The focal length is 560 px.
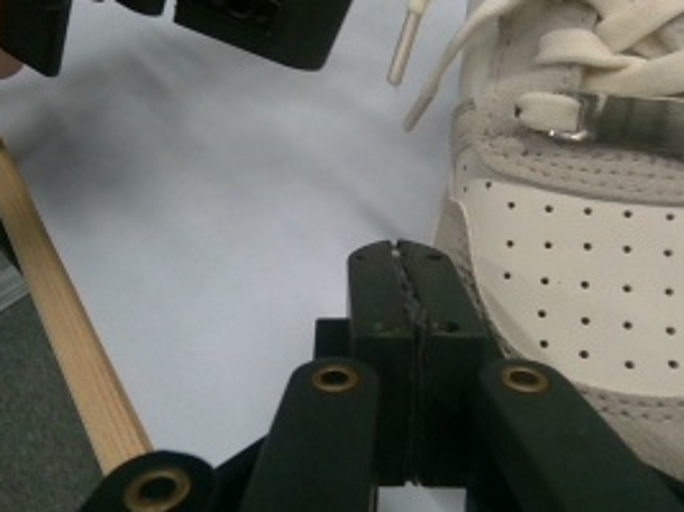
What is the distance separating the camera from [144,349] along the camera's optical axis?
5.95 inches

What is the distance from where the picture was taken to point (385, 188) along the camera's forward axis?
0.550ft

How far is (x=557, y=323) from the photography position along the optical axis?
0.316 ft

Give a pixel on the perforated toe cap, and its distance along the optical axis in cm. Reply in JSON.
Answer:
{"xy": [626, 282], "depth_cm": 9.5}

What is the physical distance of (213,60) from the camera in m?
0.228

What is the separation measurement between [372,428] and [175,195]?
14.2 cm

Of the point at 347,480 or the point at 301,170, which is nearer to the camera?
the point at 347,480

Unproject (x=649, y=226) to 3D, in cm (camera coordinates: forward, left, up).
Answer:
(9.6, -5.3, 0.5)

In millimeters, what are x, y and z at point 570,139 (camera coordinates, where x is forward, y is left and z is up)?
(100, -41, 21)

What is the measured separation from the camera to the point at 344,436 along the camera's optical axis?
61 millimetres

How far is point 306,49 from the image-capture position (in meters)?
0.135

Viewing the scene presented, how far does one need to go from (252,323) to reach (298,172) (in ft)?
0.181

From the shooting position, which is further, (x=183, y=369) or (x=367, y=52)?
(x=367, y=52)

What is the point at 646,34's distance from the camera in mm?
96

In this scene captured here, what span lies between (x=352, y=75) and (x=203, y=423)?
0.132 meters

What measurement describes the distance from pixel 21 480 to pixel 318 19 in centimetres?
109.5

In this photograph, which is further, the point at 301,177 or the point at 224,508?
the point at 301,177

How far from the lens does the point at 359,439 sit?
0.199 feet
